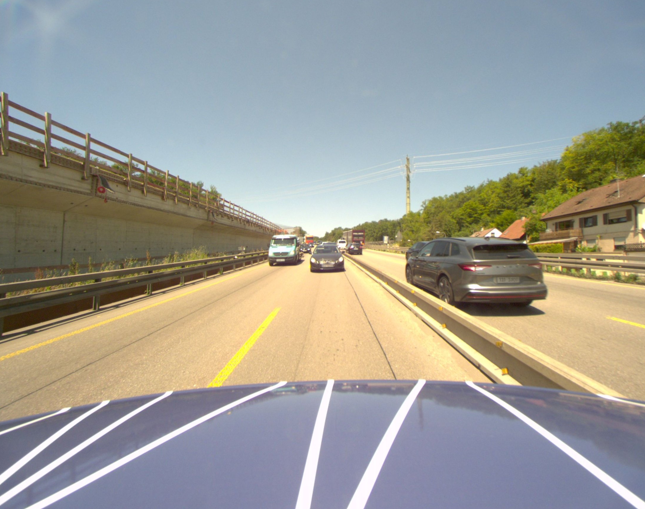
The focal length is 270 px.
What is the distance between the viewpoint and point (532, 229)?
4109 centimetres

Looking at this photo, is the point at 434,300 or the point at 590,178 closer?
the point at 434,300

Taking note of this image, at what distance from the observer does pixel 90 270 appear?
32.3ft

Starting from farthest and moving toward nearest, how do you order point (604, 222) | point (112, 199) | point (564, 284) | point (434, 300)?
point (604, 222) → point (112, 199) → point (434, 300) → point (564, 284)

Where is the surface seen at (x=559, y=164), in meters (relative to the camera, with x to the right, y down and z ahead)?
(67.90, -25.71, 74.10)

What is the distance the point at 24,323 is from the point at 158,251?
35.4 feet

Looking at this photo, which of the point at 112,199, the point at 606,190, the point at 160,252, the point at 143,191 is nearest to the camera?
the point at 112,199

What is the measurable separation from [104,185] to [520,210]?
9092 centimetres

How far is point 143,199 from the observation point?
13.3 meters

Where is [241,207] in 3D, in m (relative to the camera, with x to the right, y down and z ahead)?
(-8.34, -4.84, 27.93)

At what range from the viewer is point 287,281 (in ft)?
39.4

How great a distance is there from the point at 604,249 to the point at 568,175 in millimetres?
58003

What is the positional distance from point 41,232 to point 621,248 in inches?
1750

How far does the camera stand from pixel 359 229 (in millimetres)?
54167

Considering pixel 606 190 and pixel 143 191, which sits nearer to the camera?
pixel 143 191

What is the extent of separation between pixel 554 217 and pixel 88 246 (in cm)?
4775

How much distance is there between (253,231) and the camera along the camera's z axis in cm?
3382

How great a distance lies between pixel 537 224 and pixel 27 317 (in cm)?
5270

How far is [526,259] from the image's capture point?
12.5ft

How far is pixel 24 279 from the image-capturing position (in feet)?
30.3

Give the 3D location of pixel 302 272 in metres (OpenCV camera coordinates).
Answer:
(-1.09, 1.01, 15.42)

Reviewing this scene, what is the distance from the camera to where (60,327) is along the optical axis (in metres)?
6.08
